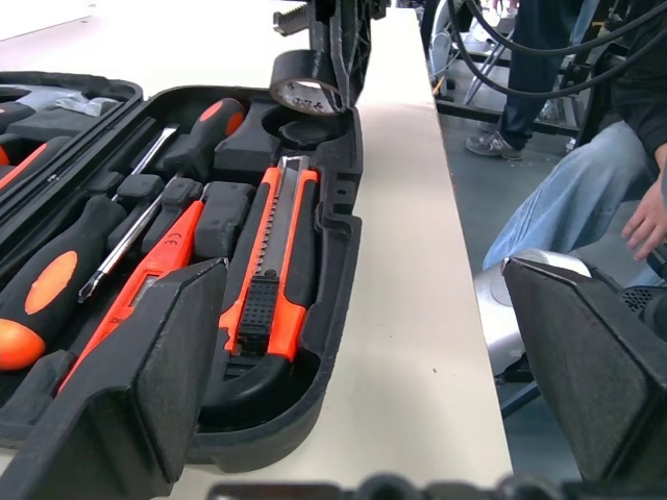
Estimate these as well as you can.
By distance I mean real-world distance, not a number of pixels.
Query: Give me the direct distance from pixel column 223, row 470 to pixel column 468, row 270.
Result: 14.0 centimeters or so.
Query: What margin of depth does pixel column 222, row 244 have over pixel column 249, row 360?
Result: By about 3.8 centimeters.
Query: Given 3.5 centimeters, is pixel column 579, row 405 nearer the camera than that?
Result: no
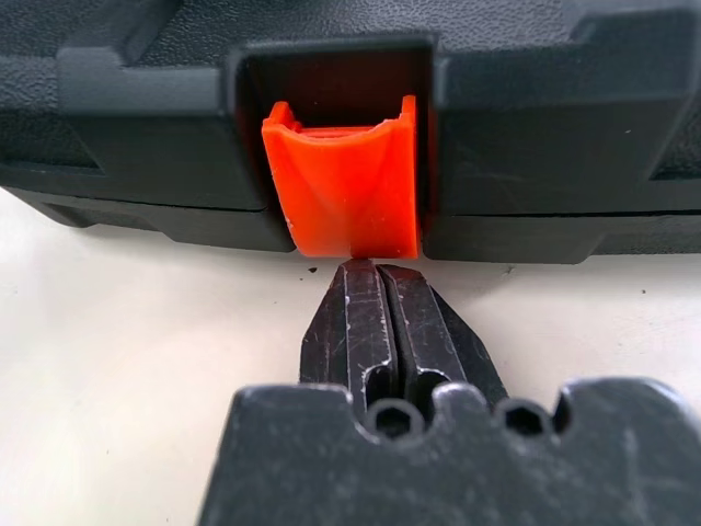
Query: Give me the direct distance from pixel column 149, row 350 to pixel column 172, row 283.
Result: 2.0 centimeters or so.
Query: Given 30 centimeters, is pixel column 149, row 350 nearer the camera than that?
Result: yes
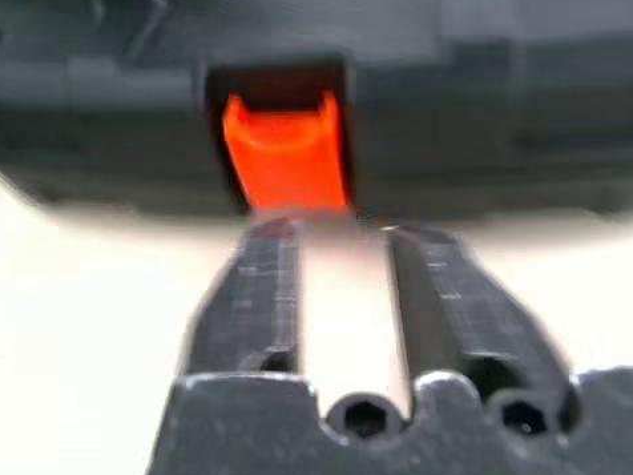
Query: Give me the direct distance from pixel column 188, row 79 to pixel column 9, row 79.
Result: 5.4 centimeters or so.
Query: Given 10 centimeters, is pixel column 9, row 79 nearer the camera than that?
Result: no
